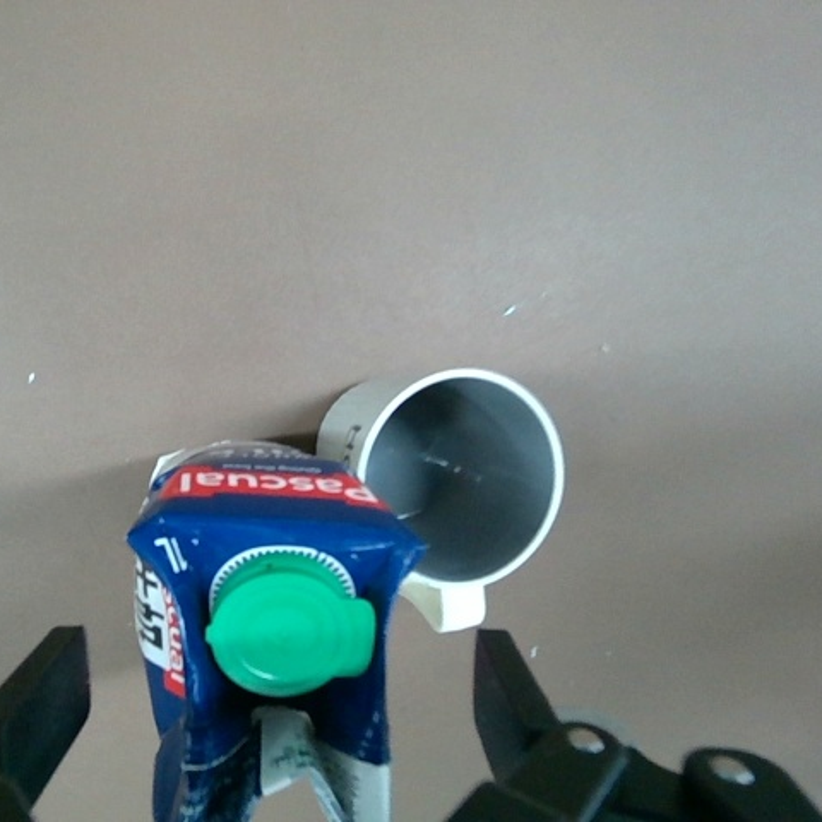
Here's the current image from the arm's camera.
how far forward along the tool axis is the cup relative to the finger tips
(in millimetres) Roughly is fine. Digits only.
165

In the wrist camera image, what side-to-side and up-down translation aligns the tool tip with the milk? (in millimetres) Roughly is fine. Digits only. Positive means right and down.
[3, -36]

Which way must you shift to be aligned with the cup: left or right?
right

